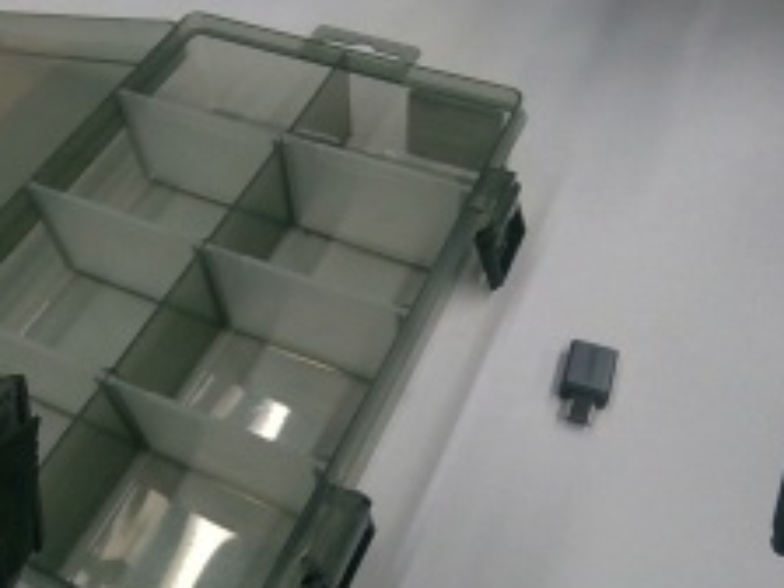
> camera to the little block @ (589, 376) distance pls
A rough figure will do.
It's 9 inches away.
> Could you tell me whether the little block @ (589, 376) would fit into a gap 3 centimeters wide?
Yes
